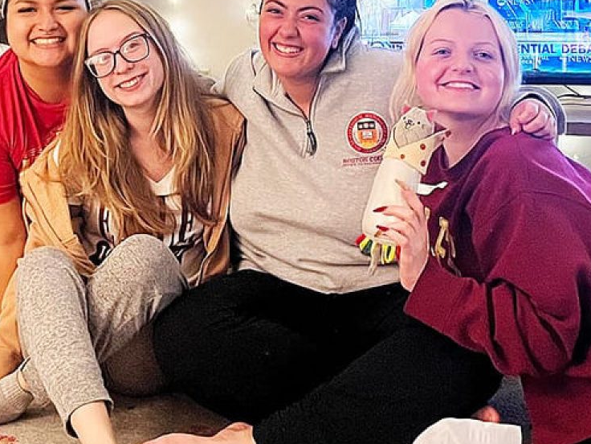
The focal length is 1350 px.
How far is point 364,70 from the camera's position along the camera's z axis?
2372mm

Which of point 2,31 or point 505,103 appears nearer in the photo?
point 505,103

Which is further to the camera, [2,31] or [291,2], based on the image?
[2,31]

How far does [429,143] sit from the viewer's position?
7.06ft

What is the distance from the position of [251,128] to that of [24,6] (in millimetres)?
491

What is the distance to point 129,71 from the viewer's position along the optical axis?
2312 mm

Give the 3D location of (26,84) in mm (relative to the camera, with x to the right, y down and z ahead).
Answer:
(-509, -260, 2554)

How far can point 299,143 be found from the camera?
235 cm

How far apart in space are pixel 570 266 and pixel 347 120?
0.54m

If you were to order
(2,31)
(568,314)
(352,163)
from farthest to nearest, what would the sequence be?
(2,31), (352,163), (568,314)

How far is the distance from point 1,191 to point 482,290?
100 cm

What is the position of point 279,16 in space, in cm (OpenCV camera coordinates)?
(-3, -36, 232)

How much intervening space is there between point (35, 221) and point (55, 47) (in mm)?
327

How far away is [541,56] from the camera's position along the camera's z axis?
10.3 ft

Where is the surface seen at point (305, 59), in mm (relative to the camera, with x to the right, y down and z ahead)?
(17, -280, 2312)

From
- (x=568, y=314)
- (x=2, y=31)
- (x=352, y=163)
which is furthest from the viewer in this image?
(x=2, y=31)

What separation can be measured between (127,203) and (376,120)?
0.46 meters

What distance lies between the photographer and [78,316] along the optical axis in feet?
7.13

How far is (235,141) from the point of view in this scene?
2414 millimetres

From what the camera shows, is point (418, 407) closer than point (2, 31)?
Yes

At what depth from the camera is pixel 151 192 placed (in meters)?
2.40

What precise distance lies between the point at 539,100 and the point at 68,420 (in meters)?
0.88

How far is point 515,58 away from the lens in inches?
84.4
